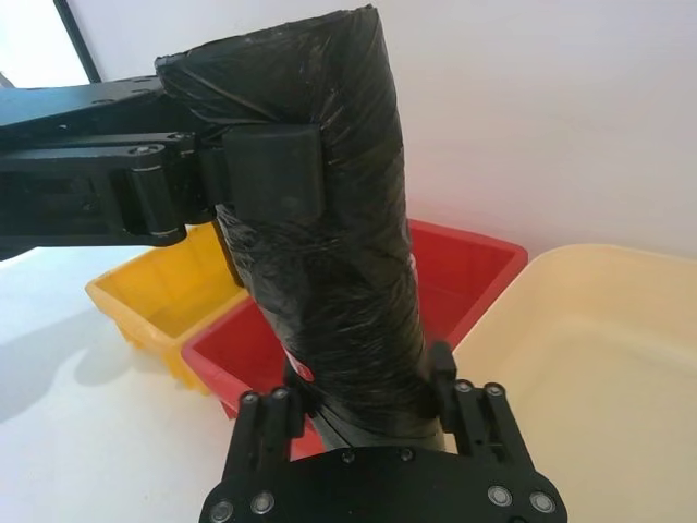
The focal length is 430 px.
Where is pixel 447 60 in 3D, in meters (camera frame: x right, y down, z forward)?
(0.091, -0.190, 0.403)

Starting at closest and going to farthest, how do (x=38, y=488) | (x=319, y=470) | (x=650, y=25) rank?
(x=319, y=470)
(x=650, y=25)
(x=38, y=488)

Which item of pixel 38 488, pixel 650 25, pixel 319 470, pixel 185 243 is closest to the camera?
pixel 319 470

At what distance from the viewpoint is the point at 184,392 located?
0.381m

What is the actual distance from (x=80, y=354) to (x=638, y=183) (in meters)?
0.553

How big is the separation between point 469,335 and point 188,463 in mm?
235

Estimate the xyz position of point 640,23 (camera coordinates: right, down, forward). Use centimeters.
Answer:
(19.9, -16.4, 29.1)

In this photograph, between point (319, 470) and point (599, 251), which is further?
point (599, 251)

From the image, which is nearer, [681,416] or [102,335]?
[681,416]

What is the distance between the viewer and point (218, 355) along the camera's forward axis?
34.5 centimetres

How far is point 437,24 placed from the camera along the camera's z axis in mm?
390

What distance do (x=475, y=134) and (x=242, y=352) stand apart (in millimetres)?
304

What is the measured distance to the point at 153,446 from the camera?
34.5 centimetres

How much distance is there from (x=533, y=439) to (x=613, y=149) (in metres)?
0.236

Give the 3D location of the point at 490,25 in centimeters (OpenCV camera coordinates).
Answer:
(11.9, -20.0, 35.9)

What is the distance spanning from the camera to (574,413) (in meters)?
0.306

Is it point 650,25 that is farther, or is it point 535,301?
point 535,301

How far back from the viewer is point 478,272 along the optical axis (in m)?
0.398

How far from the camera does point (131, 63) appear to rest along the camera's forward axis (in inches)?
28.07

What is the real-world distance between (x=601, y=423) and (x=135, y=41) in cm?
78.6

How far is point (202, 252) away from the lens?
51.5 cm

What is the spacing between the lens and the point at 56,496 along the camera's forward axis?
328 millimetres

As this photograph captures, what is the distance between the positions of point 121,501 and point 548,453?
30.9 centimetres
